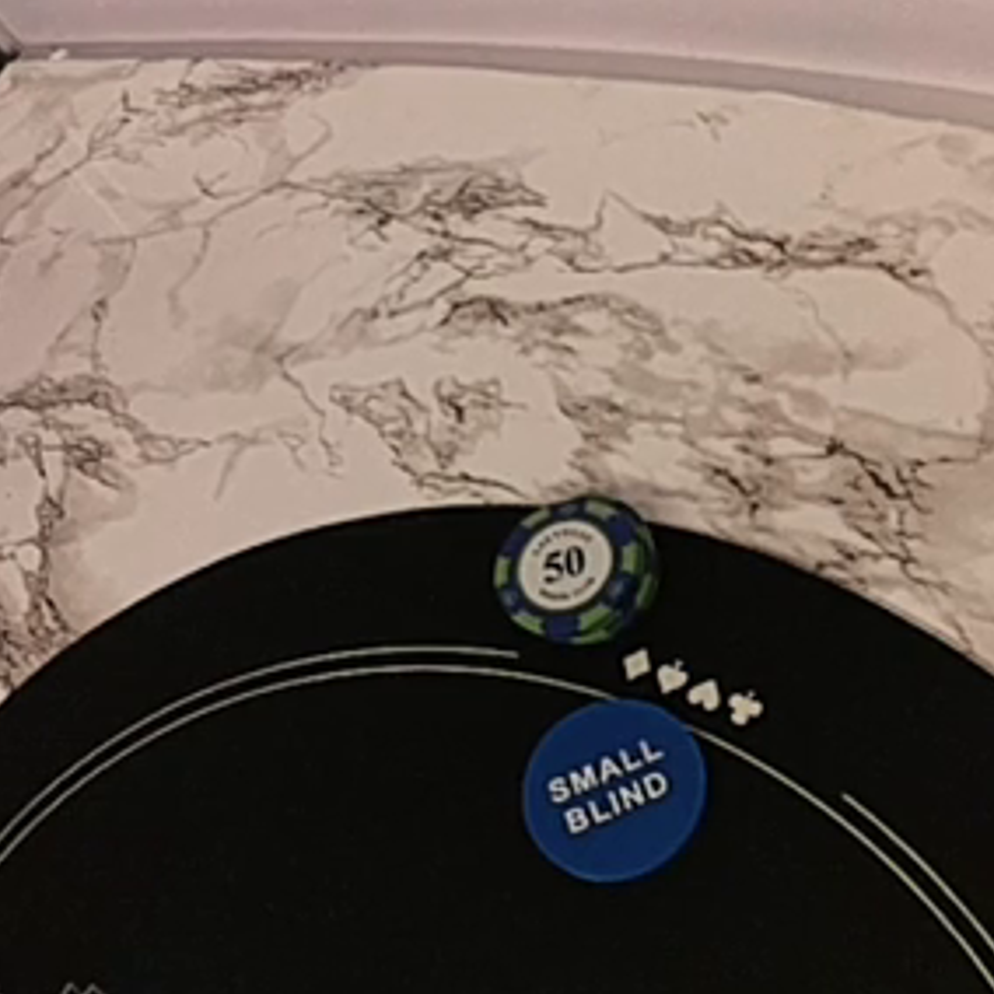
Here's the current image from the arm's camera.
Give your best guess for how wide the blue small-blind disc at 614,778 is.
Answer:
0.047 m
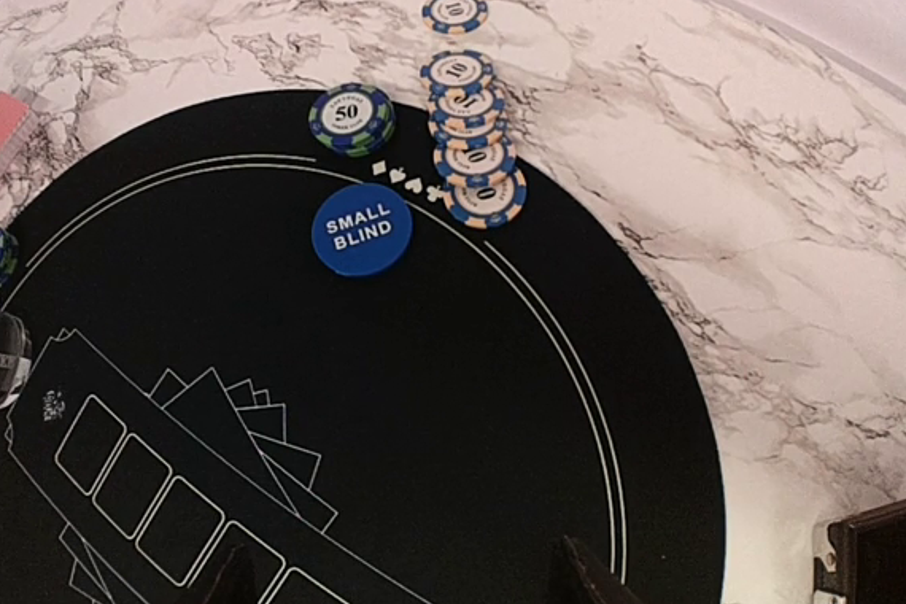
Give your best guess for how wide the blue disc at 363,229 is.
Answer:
0.048 m
